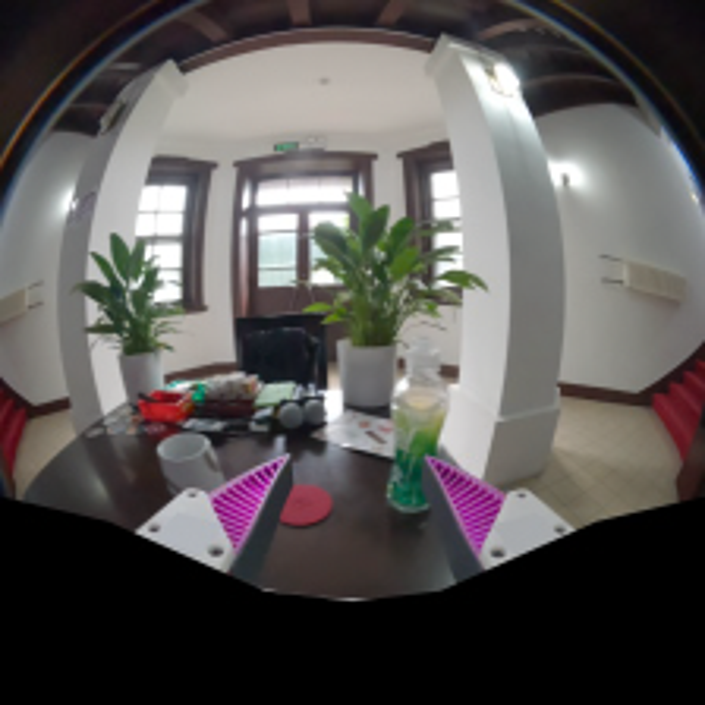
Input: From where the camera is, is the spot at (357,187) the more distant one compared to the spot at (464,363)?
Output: yes
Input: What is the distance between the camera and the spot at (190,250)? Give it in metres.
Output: about 3.04 m
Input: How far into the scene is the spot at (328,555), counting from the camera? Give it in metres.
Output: about 0.25 m
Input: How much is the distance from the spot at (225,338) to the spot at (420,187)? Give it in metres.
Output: about 3.44 m
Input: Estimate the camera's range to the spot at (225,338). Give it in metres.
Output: about 3.55 m
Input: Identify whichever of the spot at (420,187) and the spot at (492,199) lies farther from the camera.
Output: the spot at (420,187)
